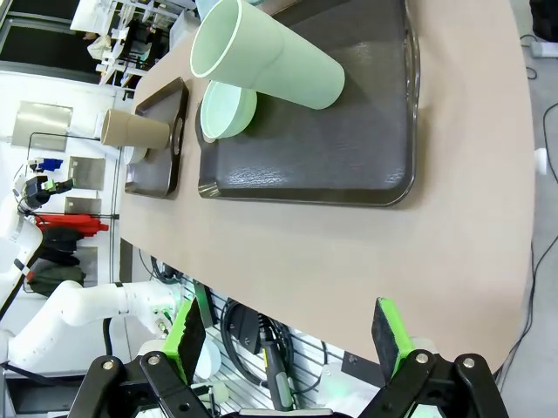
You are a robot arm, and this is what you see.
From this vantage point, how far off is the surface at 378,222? Around 31.2 cm.
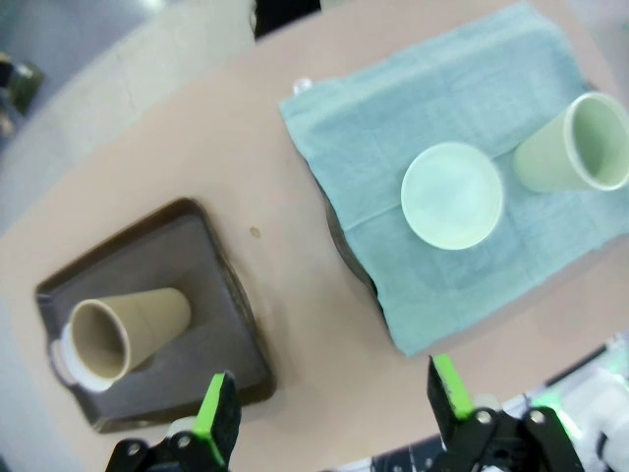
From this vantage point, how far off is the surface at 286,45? Around 42.5 cm.
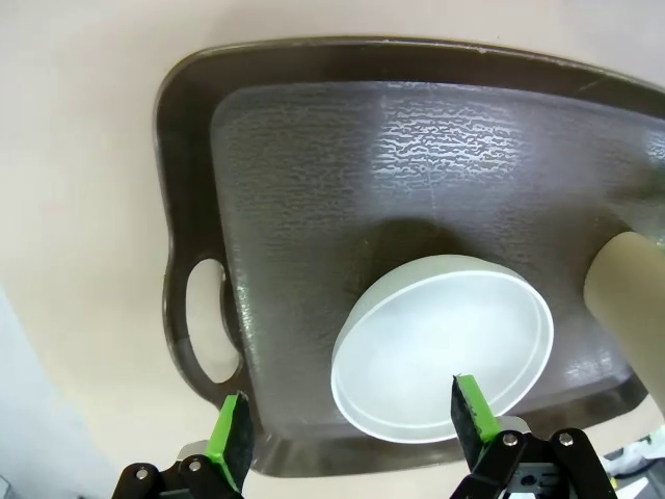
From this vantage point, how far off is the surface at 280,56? Around 14.9 cm.
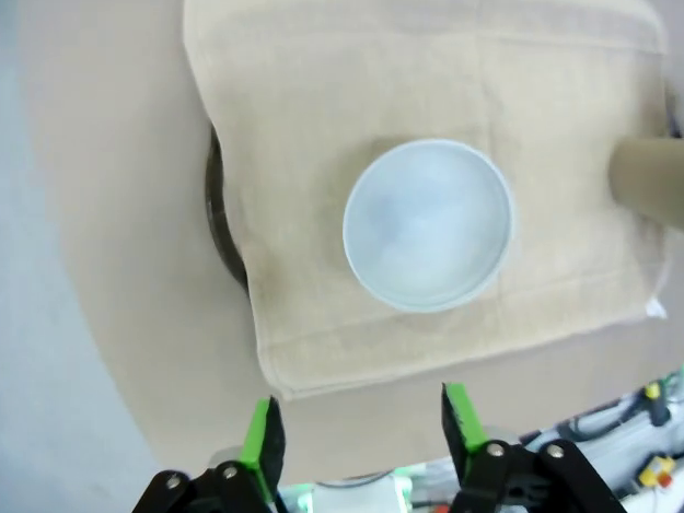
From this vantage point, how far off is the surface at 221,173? Around 26.4 cm.
